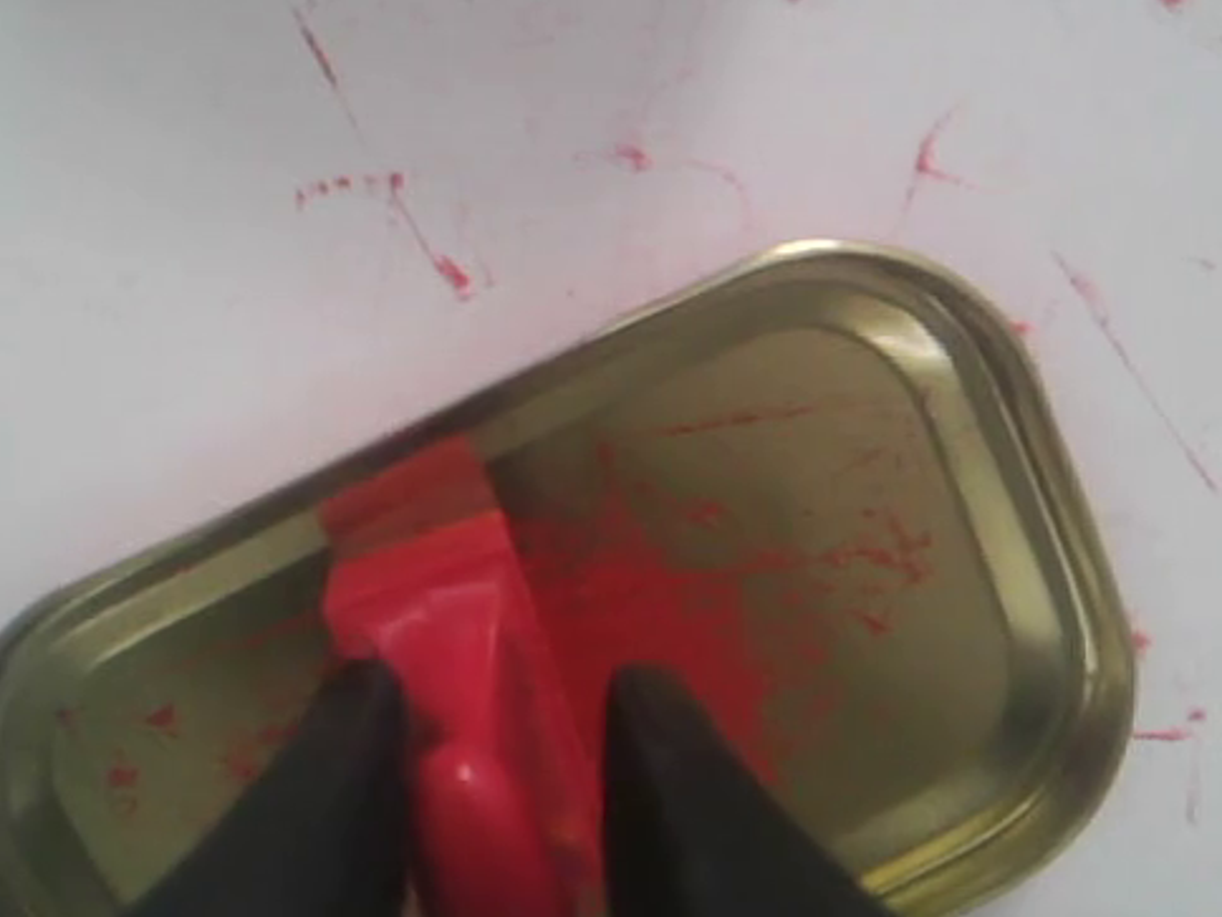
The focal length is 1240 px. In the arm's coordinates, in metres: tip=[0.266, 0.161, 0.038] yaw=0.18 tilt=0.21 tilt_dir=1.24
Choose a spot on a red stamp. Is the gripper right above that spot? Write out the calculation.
Red stamp: at (443, 615)
Going straight down, the gripper lands at: (495, 816)
Error right in the picture ≈ -0.004 m
Error up in the picture ≈ 0.017 m
Picture right, in the arm's axes = (cos(yaw), sin(yaw)) = (cos(0.18), sin(0.18)) = (0.984, 0.179)
Picture up, in the arm's axes = (-sin(yaw), cos(yaw)) = (-0.179, 0.984)
Move = error right · picture right + error up · picture up = -0.004 · (0.984, 0.179) + 0.017 · (-0.179, 0.984) = (-0.007, 0.016) m
Goal = tip + move = (0.266, 0.161) + (-0.007, 0.016) = (0.259, 0.177) m
Length of the move = √((-0.007)² + 0.016²) = 0.017 m
Lined up (within 0.02 m)? 0.017 < 0.02, so yes
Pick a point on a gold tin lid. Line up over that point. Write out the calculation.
Gold tin lid: at (910, 511)
Going straight down, the gripper lands at: (495, 816)
Error right in the picture ≈ 0.057 m
Error up in the picture ≈ 0.023 m
Picture right, in the arm's axes = (cos(yaw), sin(yaw)) = (cos(0.18), sin(0.18)) = (0.984, 0.179)
Picture up, in the arm's axes = (-sin(yaw), cos(yaw)) = (-0.179, 0.984)
Move = error right · picture right + error up · picture up = 0.057 · (0.984, 0.179) + 0.023 · (-0.179, 0.984) = (0.052, 0.033) m
Goal = tip + move = (0.266, 0.161) + (0.052, 0.033) = (0.318, 0.194) m
Length of the move = √(0.052² + 0.033²) = 0.062 m
Already lined up (within 0.02 m)? 0.062 ≥ 0.02, so no
